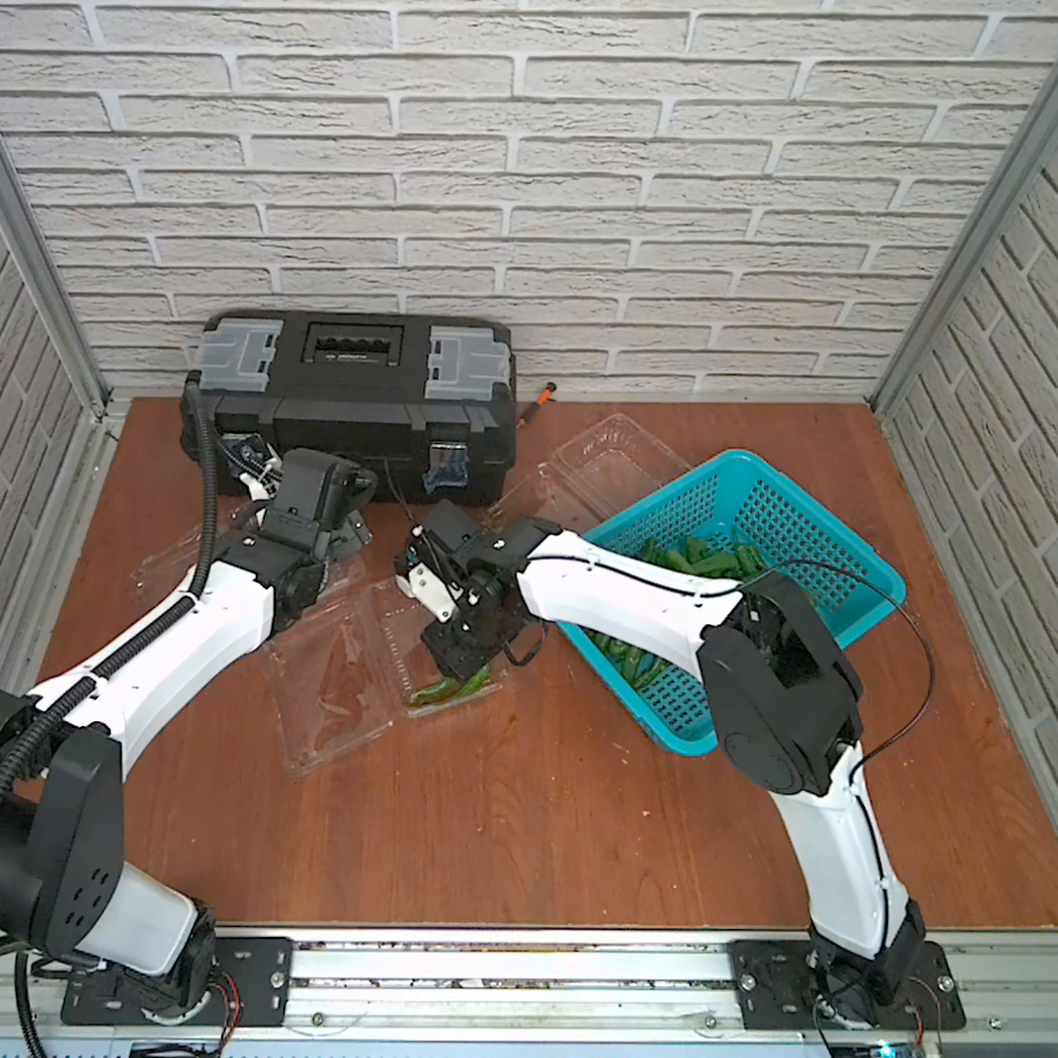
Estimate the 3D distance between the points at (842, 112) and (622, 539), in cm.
54.7
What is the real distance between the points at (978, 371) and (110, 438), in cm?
118.5
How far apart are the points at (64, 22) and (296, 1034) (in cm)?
101.9
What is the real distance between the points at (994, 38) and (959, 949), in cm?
92.3
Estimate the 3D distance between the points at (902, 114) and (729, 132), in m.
0.191
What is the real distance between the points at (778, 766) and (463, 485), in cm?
57.3
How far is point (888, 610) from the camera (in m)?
0.897
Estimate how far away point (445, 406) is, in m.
0.987
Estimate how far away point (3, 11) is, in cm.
85.9
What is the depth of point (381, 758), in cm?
89.8
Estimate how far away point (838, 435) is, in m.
1.211
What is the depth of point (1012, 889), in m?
0.819
